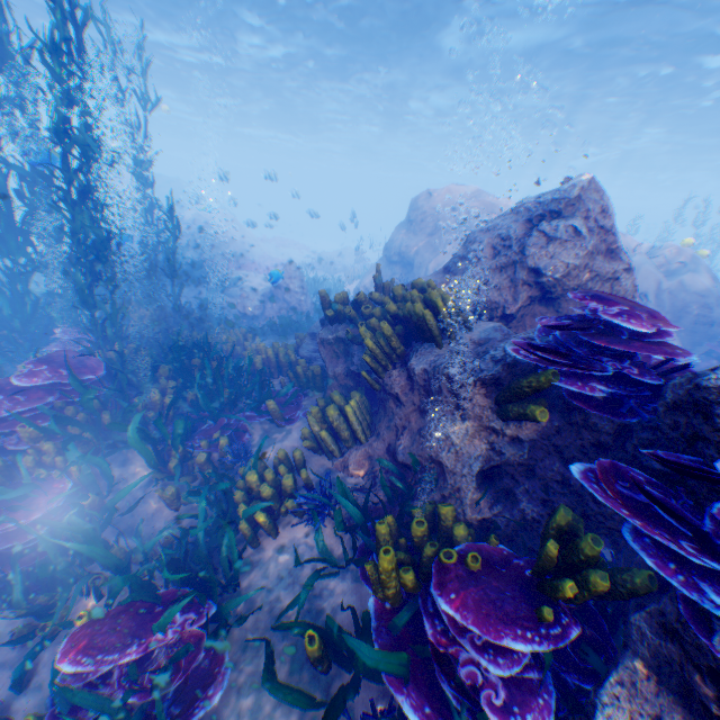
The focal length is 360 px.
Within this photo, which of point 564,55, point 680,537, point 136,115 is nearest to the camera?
point 680,537

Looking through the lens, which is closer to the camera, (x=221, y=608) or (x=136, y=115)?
(x=221, y=608)

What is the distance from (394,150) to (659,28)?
108 feet

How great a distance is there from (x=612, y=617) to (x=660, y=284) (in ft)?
34.4

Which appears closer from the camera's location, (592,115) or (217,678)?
(217,678)

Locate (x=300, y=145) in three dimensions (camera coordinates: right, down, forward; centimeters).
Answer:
(-785, -2848, 4784)

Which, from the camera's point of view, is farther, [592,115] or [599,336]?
[592,115]

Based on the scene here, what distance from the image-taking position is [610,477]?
238 cm

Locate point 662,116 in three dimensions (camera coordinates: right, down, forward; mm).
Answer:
(21016, -16946, 25047)

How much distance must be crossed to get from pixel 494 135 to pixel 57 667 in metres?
41.8

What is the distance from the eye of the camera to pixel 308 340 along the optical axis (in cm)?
868

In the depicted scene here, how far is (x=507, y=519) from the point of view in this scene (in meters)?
3.47

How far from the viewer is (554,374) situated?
2.90 metres

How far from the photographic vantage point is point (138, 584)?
134 inches

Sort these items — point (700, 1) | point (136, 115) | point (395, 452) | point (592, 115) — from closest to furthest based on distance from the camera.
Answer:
point (395, 452) → point (136, 115) → point (700, 1) → point (592, 115)

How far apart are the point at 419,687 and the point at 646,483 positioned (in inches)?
86.8

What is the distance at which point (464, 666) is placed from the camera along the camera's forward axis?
8.37 feet

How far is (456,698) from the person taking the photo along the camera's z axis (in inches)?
102

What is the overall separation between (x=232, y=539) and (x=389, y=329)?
9.65 ft

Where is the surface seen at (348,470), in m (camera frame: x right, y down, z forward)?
(-0.16, 1.47, 4.77)

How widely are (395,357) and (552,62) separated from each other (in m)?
23.3

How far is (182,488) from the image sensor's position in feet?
17.3

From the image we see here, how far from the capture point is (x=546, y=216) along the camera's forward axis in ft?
17.2
